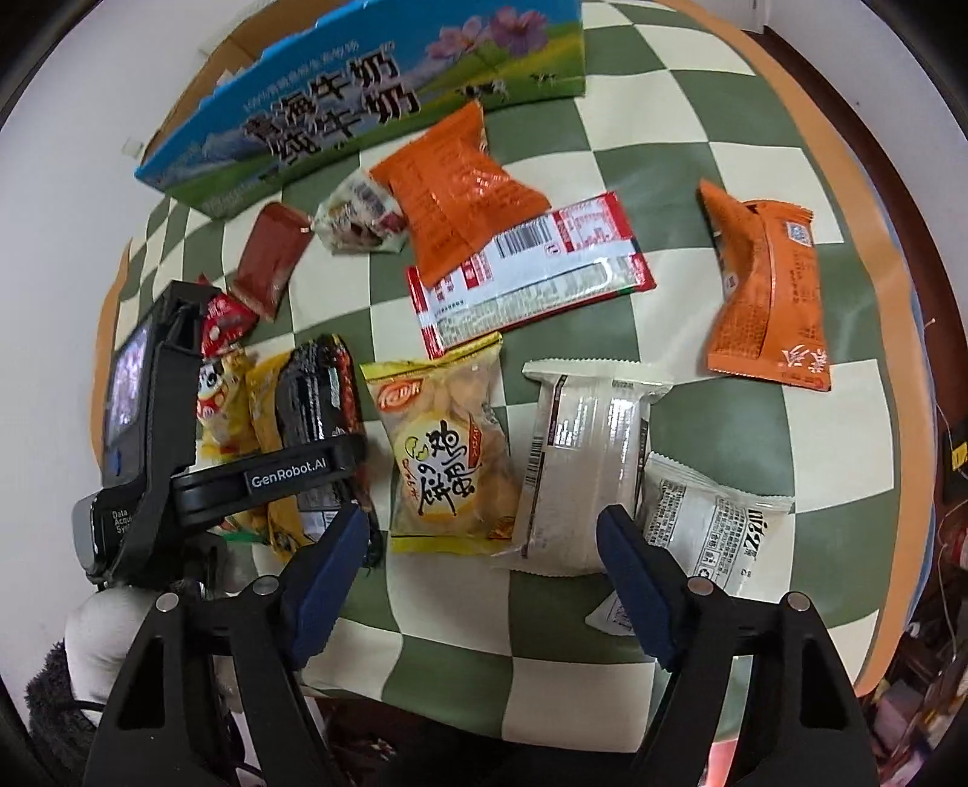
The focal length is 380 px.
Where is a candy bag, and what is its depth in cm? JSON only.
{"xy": [458, 490], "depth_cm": 18.2}
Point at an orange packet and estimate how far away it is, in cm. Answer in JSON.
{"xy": [768, 332], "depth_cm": 14.4}
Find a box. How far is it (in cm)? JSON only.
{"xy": [257, 143], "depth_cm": 18.8}
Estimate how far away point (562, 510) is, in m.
0.170
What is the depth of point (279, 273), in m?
0.243
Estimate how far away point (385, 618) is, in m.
0.206
